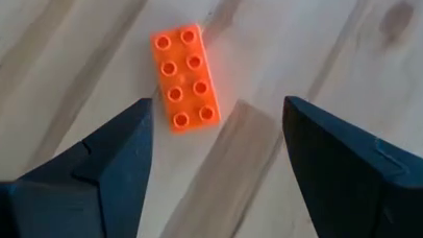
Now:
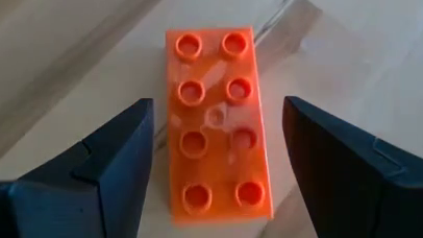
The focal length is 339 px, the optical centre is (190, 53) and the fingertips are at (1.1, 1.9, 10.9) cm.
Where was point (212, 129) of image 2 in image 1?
[183, 86]
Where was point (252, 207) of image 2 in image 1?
[209, 120]
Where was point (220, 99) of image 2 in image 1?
[185, 69]
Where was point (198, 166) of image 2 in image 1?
[179, 105]
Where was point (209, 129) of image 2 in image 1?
[182, 86]
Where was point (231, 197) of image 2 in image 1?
[198, 117]
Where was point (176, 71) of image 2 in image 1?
[159, 58]
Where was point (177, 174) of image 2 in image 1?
[169, 110]
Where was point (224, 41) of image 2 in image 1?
[182, 36]
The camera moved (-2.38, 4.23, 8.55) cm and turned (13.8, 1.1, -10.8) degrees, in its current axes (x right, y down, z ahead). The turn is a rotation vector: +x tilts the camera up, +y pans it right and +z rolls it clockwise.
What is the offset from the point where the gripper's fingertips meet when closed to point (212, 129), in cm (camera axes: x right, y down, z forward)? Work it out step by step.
In image 1: (183, 86)
Lens distortion: small
Without the rotation = (183, 86) rotated by (-13.8, -1.1, 10.8) degrees = (162, 169)
Parallax in x = 162 - 212 = -50 px
Pixels from centre = 162 - 190 = -28 px
Depth = (focal length * move right - pixels from centre * move ahead) / parallax = (339 * (-2.38) - (-28) * 8.55) / (-50) = (-806.82 - (-239.4)) / (-50) = -567.42 / (-50) = 11.3 cm
Right of the camera = (x - centre x) * depth / focal length = (212 - 190) * 11.3 / 339 = 0.7 cm
Down from the camera = (y - centre y) * depth / focal length = (129 - 53) * 11.3 / 339 = 2.5 cm
From the fingertips = (right, down, depth) - fingertips = (0.7, 2.5, 11.3) - (1.1, 1.9, 10.9) = (-0.4, 0.6, 0.4) cm
If I closed now, would that point be between the fingertips? yes
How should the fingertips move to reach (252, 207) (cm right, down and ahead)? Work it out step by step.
In image 1: (209, 120)
Lens distortion: small
Without the rotation = (209, 120) rotated by (-13.8, -1.1, 10.8) degrees = (182, 212)
Parallax in x = 182 - 252 = -70 px
Pixels from centre = 182 - 190 = -8 px
Depth = (focal length * move right - pixels from centre * move ahead) / parallax = (339 * (-2.38) - (-8) * 8.55) / (-70) = (-806.82 - (-68.4)) / (-70) = -738.42 / (-70) = 10.5 cm
Right of the camera = (x - centre x) * depth / focal length = (252 - 190) * 10.5 / 339 = 1.9 cm
Down from the camera = (y - centre y) * depth / focal length = (207 - 53) * 10.5 / 339 = 4.8 cm
From the fingertips = (right, down, depth) - fingertips = (1.9, 4.8, 10.5) - (1.1, 1.9, 10.9) = (0.8, 2.9, -0.4) cm
If I closed now, would that point be between the fingertips? no
